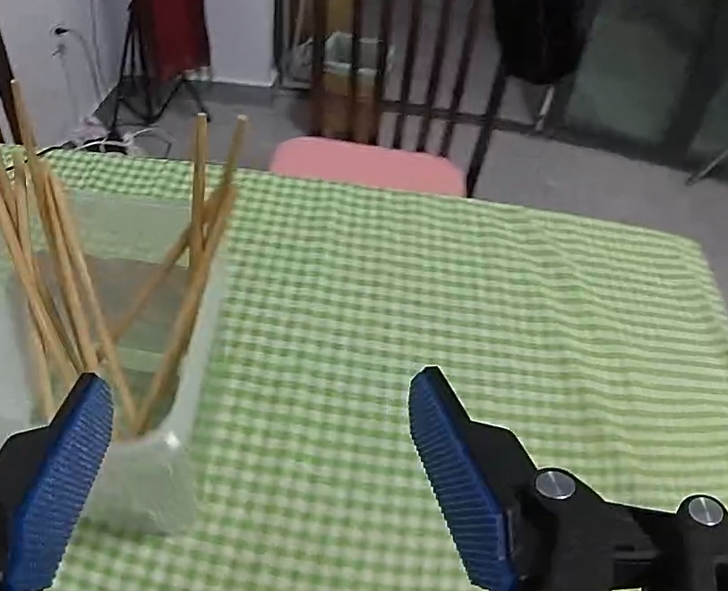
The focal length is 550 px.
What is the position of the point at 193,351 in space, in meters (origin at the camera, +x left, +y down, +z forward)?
(0.074, 0.025, 0.234)

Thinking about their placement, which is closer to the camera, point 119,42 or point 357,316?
point 357,316

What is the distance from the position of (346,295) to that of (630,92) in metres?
2.065

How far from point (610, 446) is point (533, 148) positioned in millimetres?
1822

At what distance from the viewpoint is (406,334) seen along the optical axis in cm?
46.7

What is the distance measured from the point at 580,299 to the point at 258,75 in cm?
172.4

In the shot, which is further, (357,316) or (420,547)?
(357,316)

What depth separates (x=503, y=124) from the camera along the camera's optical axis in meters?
2.106

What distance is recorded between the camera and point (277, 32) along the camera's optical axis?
6.021ft

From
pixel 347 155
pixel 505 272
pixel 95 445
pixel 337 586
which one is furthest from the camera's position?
pixel 347 155

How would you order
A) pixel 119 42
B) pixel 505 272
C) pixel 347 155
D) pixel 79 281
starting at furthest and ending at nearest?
pixel 119 42, pixel 347 155, pixel 505 272, pixel 79 281

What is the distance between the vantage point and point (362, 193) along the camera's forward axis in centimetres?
57.3

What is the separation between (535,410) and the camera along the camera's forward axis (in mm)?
433

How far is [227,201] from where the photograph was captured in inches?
10.85

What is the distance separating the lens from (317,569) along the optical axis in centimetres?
33.4

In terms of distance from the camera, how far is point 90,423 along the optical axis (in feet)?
0.339

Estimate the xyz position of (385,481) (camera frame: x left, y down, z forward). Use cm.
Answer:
(-1.9, 13.3, 38.2)

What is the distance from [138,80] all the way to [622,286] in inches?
71.92

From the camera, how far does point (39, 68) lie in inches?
50.64

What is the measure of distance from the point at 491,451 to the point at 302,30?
2250 millimetres

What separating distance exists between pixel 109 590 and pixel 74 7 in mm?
1677

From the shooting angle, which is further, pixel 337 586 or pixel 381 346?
pixel 381 346

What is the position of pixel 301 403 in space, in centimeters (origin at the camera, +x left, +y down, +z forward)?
(4.6, 8.2, 41.3)
